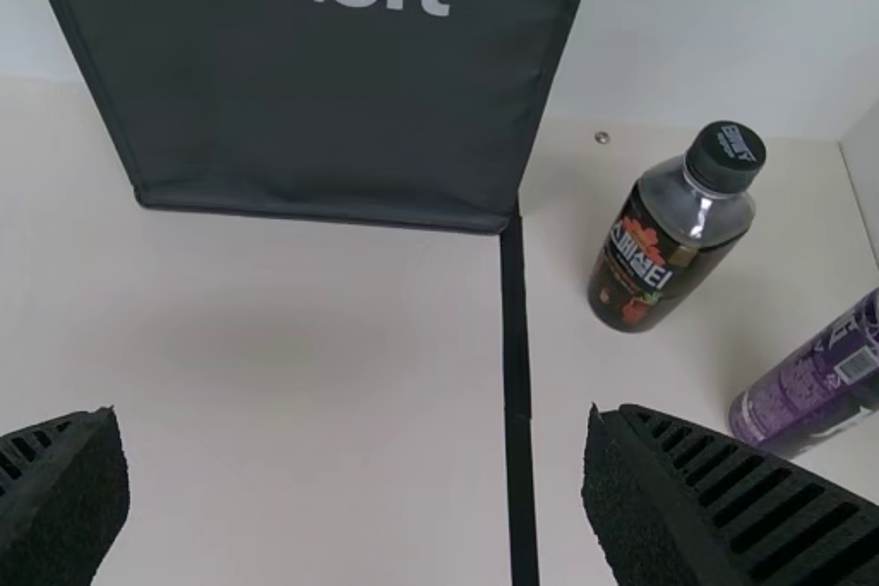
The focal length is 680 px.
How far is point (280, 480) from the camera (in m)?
0.44
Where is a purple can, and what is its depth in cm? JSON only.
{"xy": [840, 379], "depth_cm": 37.9}
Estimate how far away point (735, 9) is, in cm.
51.0
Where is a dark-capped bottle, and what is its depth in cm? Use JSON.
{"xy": [658, 256], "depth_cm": 42.7}
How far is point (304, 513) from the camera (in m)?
0.43
